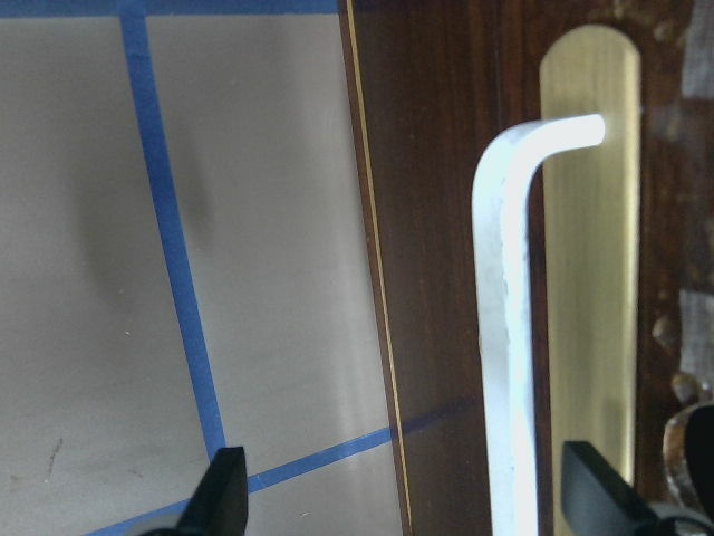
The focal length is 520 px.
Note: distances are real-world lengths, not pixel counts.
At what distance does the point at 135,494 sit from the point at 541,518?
0.640ft

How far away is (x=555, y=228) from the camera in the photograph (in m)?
0.143

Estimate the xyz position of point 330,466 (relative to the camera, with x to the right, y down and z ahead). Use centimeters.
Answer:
(-1.7, 11.5, 30.3)

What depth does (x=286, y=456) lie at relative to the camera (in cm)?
28.9

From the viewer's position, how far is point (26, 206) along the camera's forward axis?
215 mm

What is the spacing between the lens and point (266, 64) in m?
0.244

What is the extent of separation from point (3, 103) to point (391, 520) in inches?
12.01

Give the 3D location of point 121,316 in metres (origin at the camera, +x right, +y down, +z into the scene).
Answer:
(-0.110, 0.021, 0.239)

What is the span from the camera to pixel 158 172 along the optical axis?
0.767ft

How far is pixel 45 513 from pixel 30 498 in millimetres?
10

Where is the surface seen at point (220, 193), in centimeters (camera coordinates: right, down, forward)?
(-6.6, -3.6, 24.7)

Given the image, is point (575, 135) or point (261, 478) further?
point (261, 478)

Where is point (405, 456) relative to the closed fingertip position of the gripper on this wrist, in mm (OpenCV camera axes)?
(14, 52, 143)

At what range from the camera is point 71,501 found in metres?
0.246

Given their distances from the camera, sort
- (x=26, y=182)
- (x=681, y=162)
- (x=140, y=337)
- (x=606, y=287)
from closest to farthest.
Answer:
(x=681, y=162), (x=606, y=287), (x=26, y=182), (x=140, y=337)

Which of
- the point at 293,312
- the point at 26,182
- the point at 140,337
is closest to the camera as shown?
the point at 26,182

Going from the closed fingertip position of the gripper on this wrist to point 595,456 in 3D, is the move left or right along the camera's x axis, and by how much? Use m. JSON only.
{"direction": "right", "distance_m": 0.048}

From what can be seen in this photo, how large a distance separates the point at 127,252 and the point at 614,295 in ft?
0.654

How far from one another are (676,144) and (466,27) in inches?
3.27

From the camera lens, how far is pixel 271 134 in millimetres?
251

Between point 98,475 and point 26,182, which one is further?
point 98,475

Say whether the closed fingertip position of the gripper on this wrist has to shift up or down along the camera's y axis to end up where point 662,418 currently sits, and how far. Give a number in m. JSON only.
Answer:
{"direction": "up", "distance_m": 0.020}

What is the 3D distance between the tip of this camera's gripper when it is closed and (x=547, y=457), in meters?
0.048

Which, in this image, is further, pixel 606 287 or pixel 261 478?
pixel 261 478

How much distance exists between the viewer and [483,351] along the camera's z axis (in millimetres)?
137

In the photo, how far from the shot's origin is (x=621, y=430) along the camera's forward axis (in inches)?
5.41
